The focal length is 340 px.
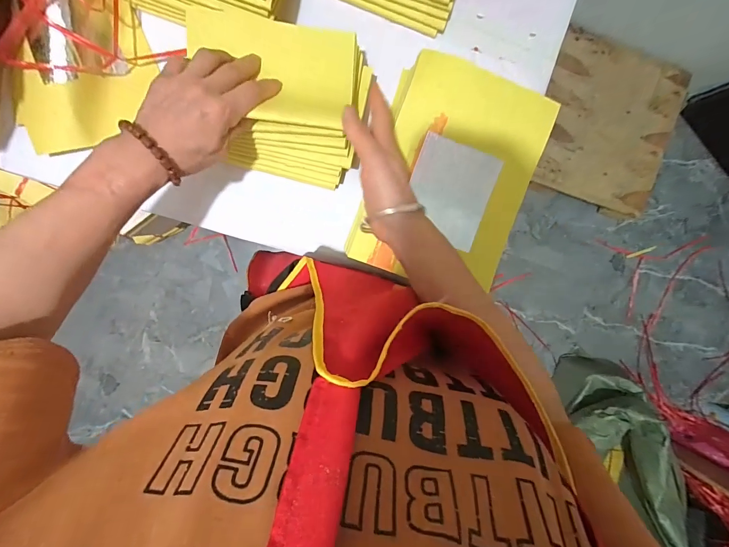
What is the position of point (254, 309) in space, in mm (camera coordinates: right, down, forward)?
(-113, 37, 353)

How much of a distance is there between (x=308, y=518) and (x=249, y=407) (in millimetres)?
56

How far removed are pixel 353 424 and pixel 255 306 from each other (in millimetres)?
224

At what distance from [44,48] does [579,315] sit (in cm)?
172.7

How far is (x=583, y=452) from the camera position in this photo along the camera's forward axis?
0.798 feet

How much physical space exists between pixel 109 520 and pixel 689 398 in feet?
7.072

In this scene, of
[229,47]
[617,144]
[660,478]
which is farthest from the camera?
[617,144]

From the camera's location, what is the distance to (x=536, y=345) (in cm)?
143.6

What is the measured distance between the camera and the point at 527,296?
4.686 ft

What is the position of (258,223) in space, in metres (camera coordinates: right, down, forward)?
(-0.130, -0.061, 0.424)

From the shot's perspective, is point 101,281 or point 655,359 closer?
point 101,281

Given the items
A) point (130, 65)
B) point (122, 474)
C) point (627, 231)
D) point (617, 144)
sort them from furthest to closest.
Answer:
point (627, 231)
point (617, 144)
point (130, 65)
point (122, 474)

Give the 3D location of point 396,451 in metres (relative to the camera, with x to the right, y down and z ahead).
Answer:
(0.015, 0.085, 0.164)

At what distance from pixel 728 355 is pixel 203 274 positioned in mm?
2363

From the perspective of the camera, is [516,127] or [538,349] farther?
[538,349]

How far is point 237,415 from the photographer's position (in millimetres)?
160

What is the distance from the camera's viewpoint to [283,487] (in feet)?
0.452

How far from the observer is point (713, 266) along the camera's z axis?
1513mm

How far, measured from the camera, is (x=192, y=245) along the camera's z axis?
1278 mm

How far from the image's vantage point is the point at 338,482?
5.48 inches

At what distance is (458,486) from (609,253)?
62.73 inches

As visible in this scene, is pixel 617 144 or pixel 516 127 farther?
pixel 617 144

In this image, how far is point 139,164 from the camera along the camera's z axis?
266 millimetres
